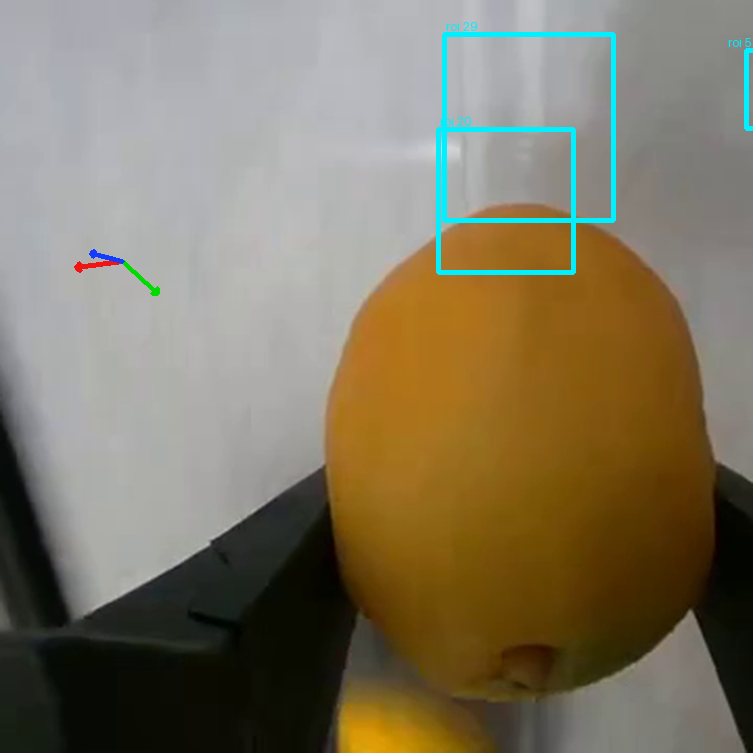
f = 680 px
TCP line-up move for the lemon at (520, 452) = 0.1 inches left, then 0.9 inches up
